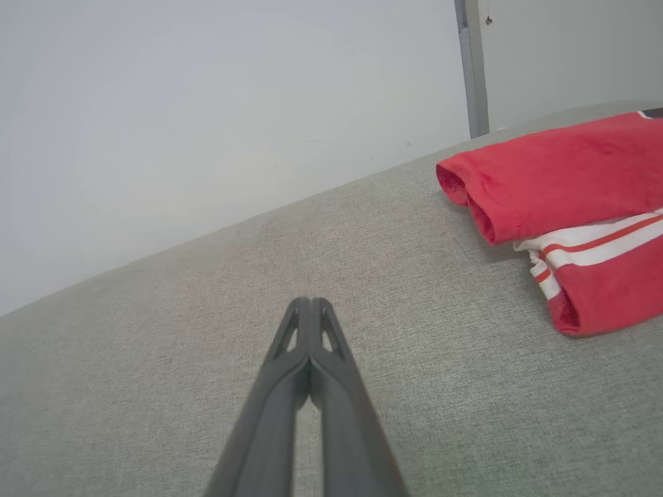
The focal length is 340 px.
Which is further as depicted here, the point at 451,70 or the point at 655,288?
the point at 451,70

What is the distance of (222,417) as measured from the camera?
206 mm

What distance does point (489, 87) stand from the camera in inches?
24.84

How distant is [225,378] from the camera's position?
22.7 cm

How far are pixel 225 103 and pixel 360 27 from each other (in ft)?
0.763

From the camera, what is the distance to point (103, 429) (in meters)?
0.228

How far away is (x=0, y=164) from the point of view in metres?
0.537

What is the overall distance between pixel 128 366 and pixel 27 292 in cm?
62.3

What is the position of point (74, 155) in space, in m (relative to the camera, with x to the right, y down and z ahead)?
(-0.438, -0.159, 0.548)

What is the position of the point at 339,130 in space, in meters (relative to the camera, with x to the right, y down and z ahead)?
(0.012, -0.195, 0.571)

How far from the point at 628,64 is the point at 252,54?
0.662 metres

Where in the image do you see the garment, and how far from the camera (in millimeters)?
(610,180), 215 millimeters

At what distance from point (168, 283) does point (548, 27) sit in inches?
28.18

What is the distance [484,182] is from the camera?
25.1cm

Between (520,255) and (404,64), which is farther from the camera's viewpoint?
(404,64)

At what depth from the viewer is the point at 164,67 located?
1.634ft

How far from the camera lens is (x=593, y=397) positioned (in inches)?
6.16
